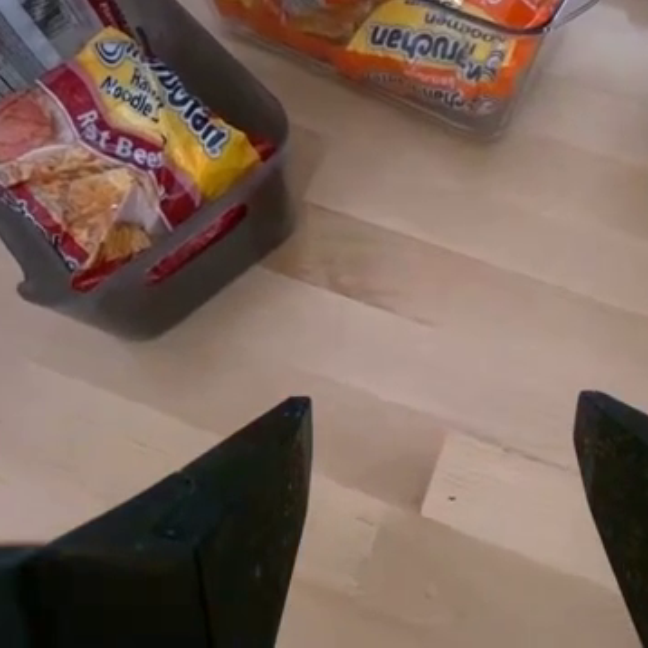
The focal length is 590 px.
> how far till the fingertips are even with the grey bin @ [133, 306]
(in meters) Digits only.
0.171
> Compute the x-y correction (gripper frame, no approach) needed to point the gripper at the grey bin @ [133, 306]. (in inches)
left by 5.4 and down by 1.5
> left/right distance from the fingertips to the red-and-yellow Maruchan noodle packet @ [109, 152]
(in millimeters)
left by 144
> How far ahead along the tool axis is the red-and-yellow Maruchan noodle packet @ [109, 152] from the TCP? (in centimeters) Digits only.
18.6
